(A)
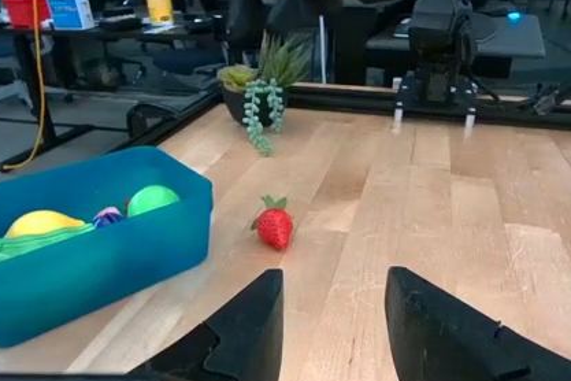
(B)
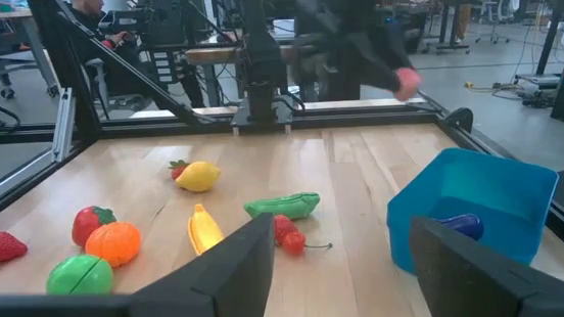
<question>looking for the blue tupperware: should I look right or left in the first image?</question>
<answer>left</answer>
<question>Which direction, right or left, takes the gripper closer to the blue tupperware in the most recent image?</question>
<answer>right</answer>
